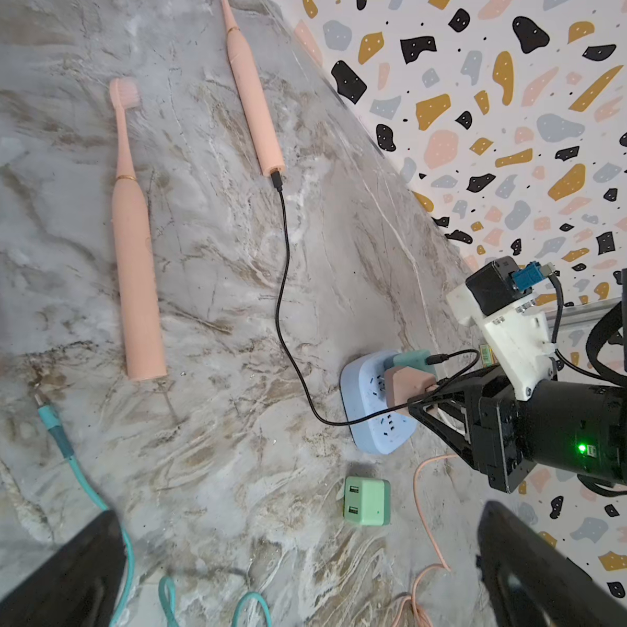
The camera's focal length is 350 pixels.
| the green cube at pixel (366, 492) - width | 48 mm |
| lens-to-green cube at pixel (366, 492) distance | 347 mm |
